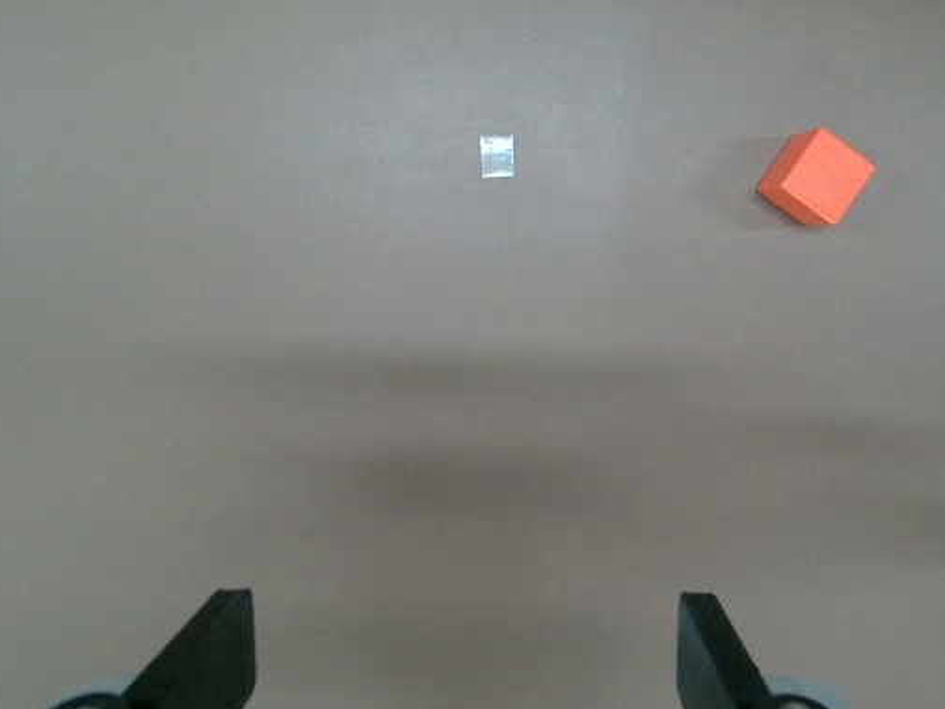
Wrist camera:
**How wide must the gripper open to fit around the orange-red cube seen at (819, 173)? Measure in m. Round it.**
0.06m

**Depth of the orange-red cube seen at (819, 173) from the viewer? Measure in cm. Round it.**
50cm

